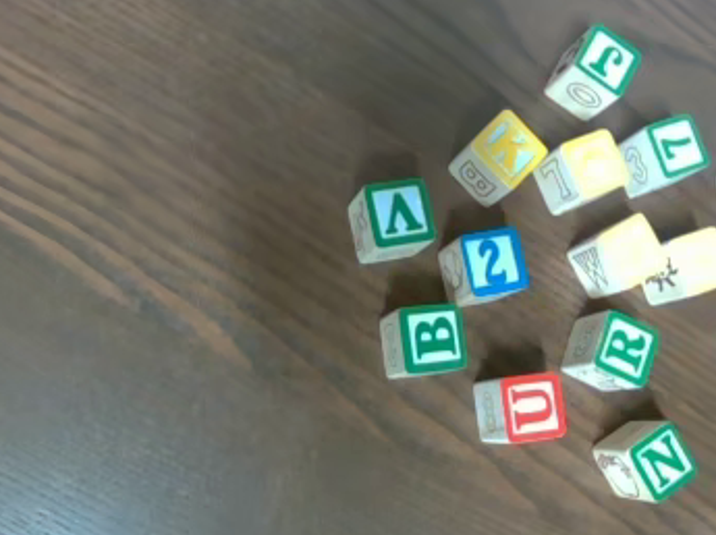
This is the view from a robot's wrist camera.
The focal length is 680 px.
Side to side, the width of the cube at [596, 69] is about 36 millimetres.
